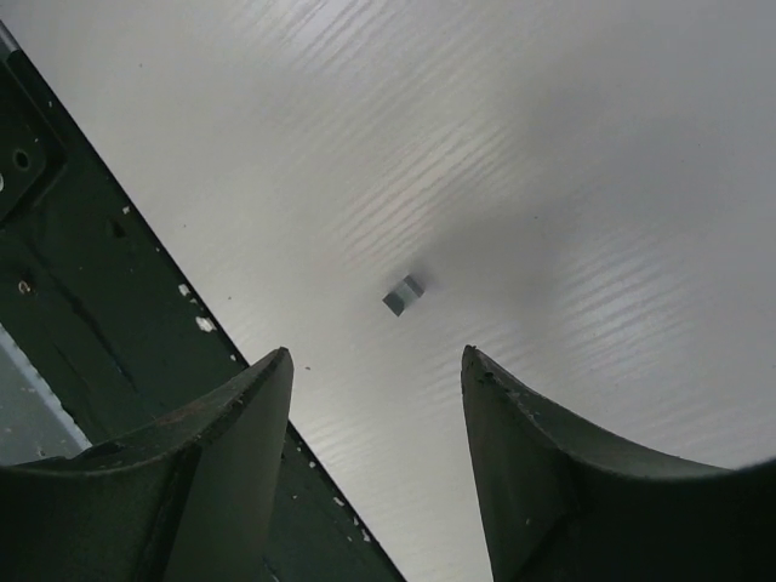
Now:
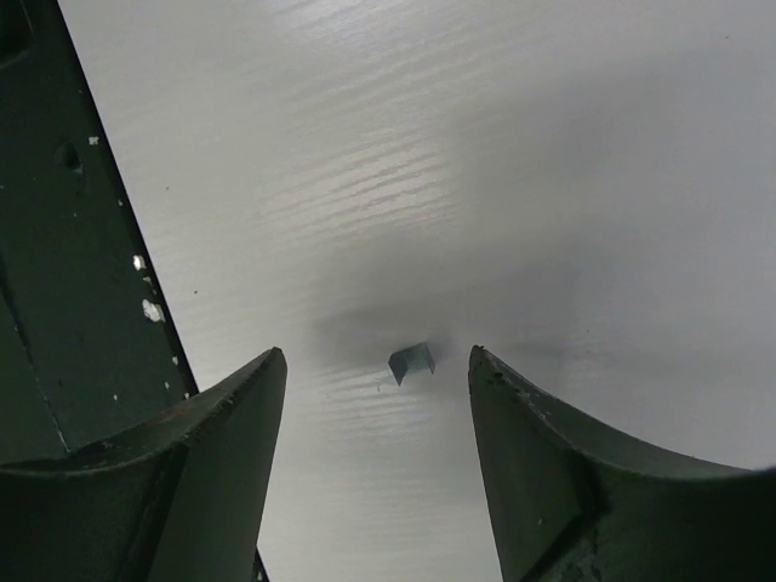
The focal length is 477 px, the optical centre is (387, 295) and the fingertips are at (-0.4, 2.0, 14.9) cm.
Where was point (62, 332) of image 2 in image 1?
[150, 363]
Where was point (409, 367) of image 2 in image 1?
[405, 303]
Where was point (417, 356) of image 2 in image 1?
[407, 289]
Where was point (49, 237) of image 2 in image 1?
[119, 293]
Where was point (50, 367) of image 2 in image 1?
[151, 393]
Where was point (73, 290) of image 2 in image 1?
[147, 328]
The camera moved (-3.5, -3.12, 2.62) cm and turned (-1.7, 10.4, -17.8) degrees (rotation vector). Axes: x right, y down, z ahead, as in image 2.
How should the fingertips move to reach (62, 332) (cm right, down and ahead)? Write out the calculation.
Match in image 1: (150, 363)
Lens distortion: small
Without the rotation = (150, 363) rotated by (1.7, -10.4, 17.8) degrees = (23, 257)
Shift in y = 257 − 332 = -75 px
Pixels from centre = 257 − 295 = -38 px
Depth = (focal length × move down − pixels from centre × move ahead) ÷ shift = (477 × (-3.12) − (-38) × 2.62) ÷ (-75) = (-1488.24 − (-99.56)) ÷ (-75) = -1388.68 ÷ (-75) = 18.5 cm
Right of the camera ≈ -12.8 cm
Down from the camera ≈ 1.5 cm
Offset = (right, down, depth) − fingertips = (-12.8, 1.5, 18.5) − (-0.4, 2.0, 14.9) = (-12.4, -0.5, 3.6) cm
Would closing now pinch that exact spot? no
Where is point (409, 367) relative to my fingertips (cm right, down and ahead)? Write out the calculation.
Match in image 1: (405, 303)
Lens distortion: small
Without the rotation = (405, 303) rotated by (1.7, -10.4, 17.8) degrees = (318, 281)
Shift in x = 318 − 409 = -91 px
Pixels from centre = 318 − 387 = -69 px
Depth = (focal length × move right − pixels from centre × move ahead) ÷ shift = (477 × (-3.5) − (-69) × 2.62) ÷ (-91) = (-1669.5 − (-180.78)) ÷ (-91) = -1488.72 ÷ (-91) = 16.4 cm
Right of the camera = (x − centre x) × depth ÷ focal length = (409 − 387) × 16.4 ÷ 477 = 0.8 cm
Down from the camera = (y − centre y) × depth ÷ focal length = (367 − 295) × 16.4 ÷ 477 = 2.5 cm
Offset = (right, down, depth) − fingertips = (0.8, 2.5, 16.4) − (-0.4, 2.0, 14.9) = (1.2, 0.5, 1.5) cm
Would closing now pinch that exact spot? maybe
